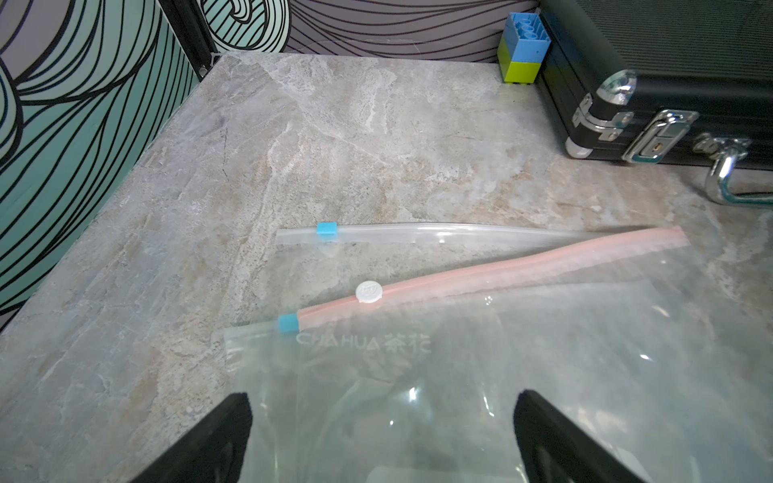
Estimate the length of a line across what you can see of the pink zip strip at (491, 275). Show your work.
Physical size: about 27.0 cm
Opposite edges: (298, 318), (684, 234)
Size in pixels = sqrt((684 - 298)^2 + (318 - 234)^2) = 395 px
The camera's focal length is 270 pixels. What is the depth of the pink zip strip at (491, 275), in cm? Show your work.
Distance from the camera = focal length * physical size / size in pixels = 270 * 27.0 / 395 = 18.5 cm
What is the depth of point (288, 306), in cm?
17.6
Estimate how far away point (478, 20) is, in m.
0.336
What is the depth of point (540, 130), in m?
0.265
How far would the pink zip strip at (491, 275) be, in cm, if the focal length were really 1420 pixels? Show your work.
Distance from the camera = focal length * physical size / size in pixels = 1420 * 27.0 / 395 = 97.1 cm
